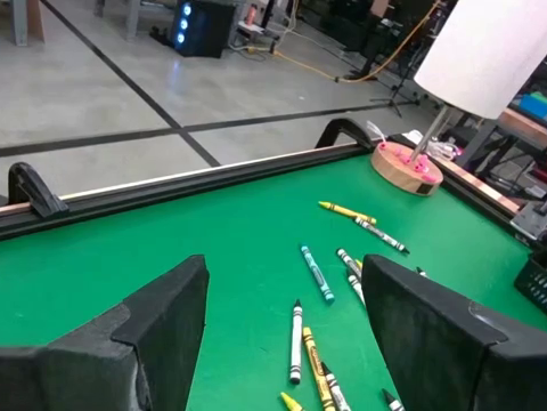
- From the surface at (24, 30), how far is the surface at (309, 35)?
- 2.22 m.
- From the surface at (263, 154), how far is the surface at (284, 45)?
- 1.51 m.
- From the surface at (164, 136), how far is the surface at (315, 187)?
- 1.04 m.
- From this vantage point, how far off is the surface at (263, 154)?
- 1.59 m.
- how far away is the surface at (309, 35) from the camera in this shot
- 3.10 m.
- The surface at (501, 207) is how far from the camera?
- 0.70 m.
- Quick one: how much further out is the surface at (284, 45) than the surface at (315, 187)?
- 2.22 m.
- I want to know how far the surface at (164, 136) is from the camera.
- 1.42 m.
